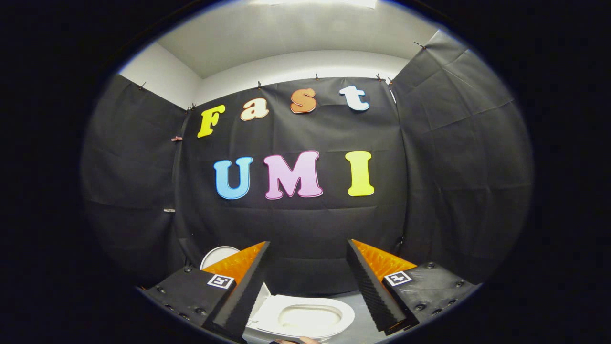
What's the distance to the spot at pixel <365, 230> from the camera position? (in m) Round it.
0.81 m
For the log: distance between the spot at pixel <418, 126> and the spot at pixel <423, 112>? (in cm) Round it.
11 cm
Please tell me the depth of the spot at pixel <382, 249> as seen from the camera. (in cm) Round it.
79 cm
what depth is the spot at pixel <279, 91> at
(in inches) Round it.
42 in
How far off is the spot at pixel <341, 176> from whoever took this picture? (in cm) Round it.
87 cm
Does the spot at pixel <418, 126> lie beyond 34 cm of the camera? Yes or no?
yes
